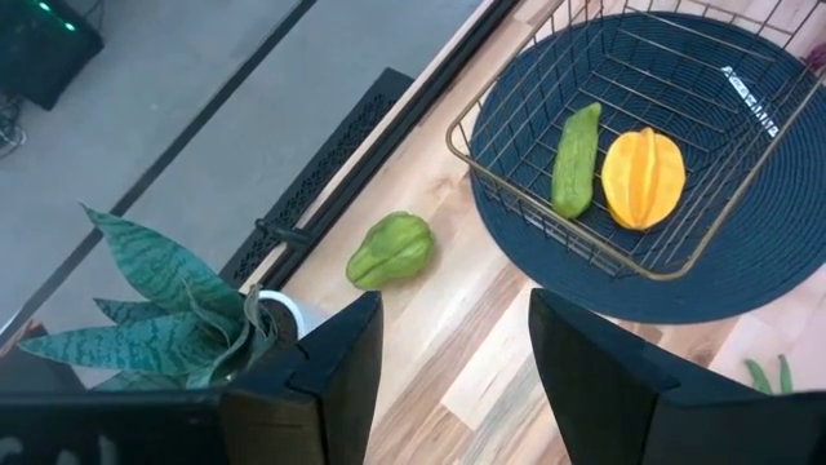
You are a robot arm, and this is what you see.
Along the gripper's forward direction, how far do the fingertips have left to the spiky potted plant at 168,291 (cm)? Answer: 19.6 cm
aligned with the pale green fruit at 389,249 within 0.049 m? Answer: No
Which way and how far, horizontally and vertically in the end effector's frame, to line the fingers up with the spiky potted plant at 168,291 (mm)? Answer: Left 207 mm and down 97 mm
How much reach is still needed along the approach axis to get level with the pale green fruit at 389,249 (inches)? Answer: 12.0 in
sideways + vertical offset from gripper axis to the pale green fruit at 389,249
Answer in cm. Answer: Left 4.0 cm and down 10.4 cm
